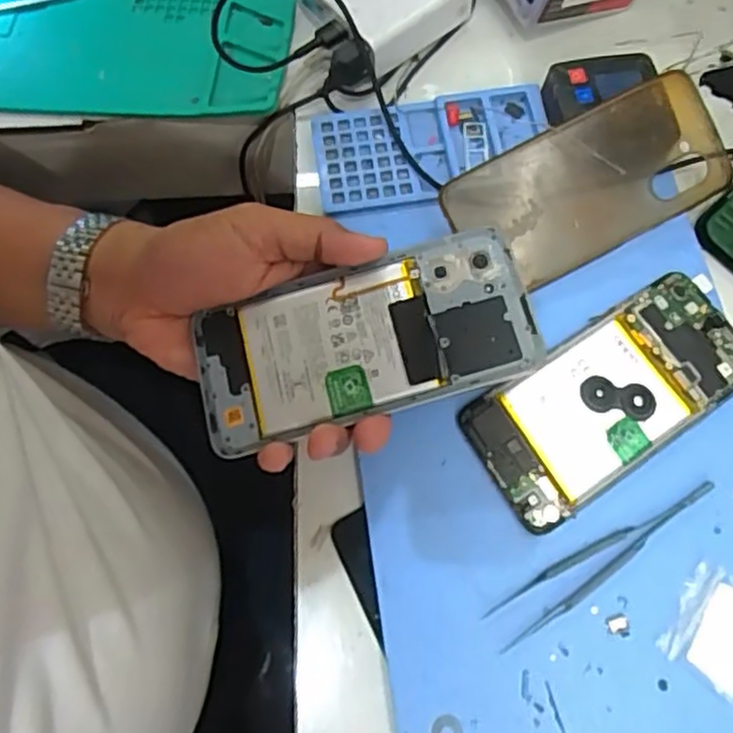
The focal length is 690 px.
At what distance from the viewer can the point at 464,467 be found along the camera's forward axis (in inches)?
14.53

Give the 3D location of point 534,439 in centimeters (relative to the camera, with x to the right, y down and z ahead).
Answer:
(8.8, 3.4, 36.6)

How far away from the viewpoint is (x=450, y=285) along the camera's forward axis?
13.25 inches

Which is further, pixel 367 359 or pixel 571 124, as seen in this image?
pixel 571 124

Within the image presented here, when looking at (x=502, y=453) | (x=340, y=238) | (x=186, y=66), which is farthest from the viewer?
(x=186, y=66)

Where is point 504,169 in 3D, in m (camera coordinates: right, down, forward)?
(0.083, -0.118, 0.389)

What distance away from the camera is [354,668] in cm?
36.1

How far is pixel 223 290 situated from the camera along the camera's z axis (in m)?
0.332

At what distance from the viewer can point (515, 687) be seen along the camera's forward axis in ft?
1.148

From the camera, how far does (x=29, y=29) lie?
461 millimetres

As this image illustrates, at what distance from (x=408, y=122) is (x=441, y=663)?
0.297 m

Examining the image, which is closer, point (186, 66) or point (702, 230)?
point (702, 230)

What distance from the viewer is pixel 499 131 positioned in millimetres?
413

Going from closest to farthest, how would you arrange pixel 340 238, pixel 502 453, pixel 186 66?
pixel 340 238, pixel 502 453, pixel 186 66

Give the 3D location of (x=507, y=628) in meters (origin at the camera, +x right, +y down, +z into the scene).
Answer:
(0.068, 0.119, 0.353)

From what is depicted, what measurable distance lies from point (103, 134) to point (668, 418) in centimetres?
39.6

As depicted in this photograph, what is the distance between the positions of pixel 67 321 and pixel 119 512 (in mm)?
105

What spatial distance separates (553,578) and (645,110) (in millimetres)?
261

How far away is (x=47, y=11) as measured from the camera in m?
0.461

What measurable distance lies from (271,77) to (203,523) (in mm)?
292

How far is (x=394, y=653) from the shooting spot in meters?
0.359

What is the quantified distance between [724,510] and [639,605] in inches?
2.61

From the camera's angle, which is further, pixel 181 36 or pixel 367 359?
pixel 181 36
